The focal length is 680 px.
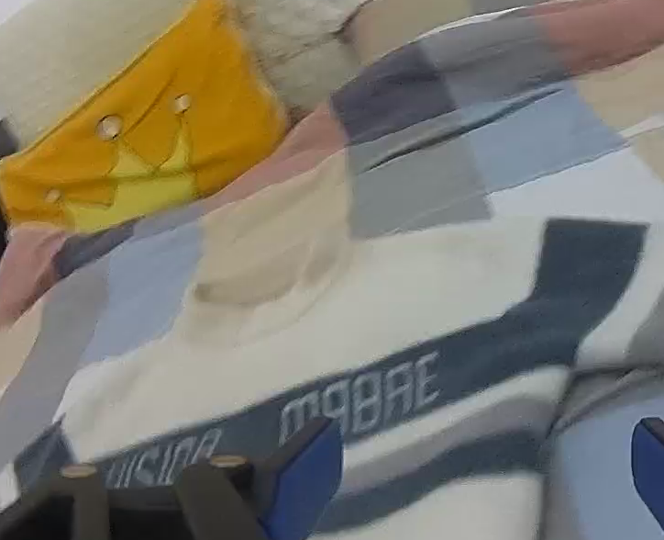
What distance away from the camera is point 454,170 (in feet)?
2.476

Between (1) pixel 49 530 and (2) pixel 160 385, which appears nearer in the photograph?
(1) pixel 49 530

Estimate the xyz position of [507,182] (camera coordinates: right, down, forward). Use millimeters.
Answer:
(179, -91, 679)

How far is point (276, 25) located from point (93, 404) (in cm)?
74.1

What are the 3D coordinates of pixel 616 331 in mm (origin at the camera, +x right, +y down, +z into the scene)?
(187, 41, 421)

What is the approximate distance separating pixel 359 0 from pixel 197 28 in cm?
28.0

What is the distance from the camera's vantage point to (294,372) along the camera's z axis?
1.872ft

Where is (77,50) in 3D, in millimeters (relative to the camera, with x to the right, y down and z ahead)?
(-514, -416, 1219)

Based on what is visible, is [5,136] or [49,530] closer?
[49,530]

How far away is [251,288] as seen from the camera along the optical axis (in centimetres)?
68.6

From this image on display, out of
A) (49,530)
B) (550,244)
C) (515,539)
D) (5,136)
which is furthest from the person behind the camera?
(5,136)

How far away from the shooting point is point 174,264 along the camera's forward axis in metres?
0.905

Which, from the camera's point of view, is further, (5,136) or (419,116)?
(5,136)

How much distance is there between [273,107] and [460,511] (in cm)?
87.7

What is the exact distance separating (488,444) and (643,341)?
0.121 metres

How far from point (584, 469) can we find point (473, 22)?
70.6 centimetres

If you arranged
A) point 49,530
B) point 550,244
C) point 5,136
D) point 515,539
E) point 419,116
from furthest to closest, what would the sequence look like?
1. point 5,136
2. point 419,116
3. point 550,244
4. point 515,539
5. point 49,530

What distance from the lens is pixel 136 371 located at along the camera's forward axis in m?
0.703

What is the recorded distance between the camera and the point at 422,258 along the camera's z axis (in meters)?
0.593

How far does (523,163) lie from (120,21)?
855 mm

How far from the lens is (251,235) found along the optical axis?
89.8cm

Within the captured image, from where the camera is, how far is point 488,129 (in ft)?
2.602

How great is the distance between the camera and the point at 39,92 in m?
1.270
